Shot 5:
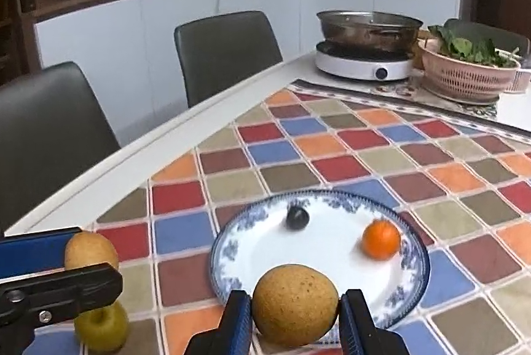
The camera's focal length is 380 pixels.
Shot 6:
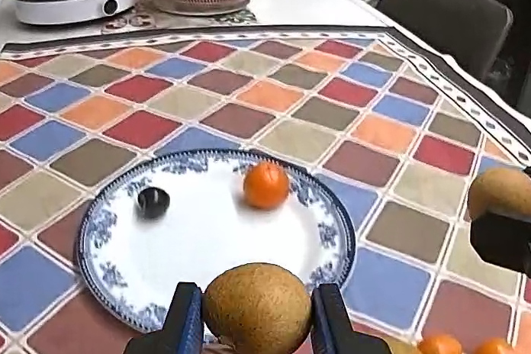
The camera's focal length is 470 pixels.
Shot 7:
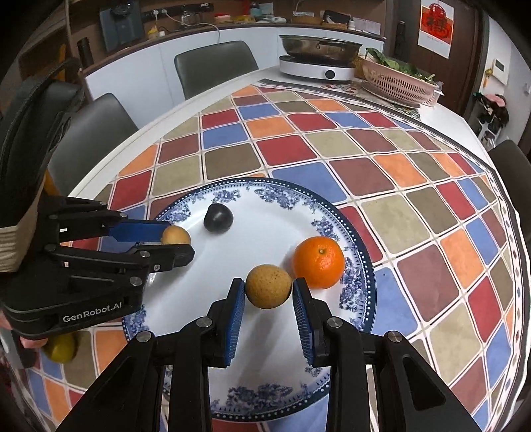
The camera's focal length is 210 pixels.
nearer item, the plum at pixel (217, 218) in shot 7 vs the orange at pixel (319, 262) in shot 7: orange
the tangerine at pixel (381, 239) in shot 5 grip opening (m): 0.042
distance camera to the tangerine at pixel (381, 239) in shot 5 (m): 0.365
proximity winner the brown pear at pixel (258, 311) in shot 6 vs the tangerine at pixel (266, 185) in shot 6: brown pear
